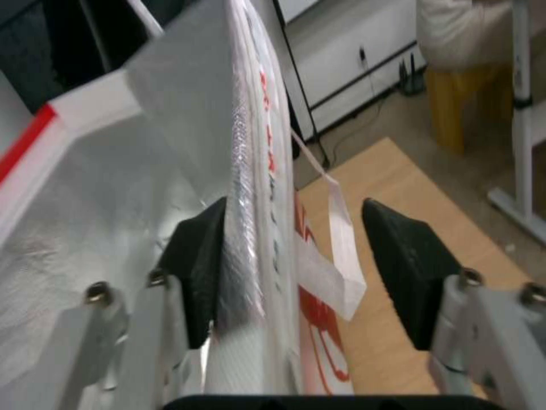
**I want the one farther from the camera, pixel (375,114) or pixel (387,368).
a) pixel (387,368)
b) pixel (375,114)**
b

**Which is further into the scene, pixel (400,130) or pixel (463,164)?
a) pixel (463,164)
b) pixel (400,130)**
b

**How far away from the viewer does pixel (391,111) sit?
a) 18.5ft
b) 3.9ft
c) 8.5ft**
c

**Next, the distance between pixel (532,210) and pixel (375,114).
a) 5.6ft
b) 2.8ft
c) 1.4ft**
a

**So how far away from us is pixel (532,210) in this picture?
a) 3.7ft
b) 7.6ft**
a

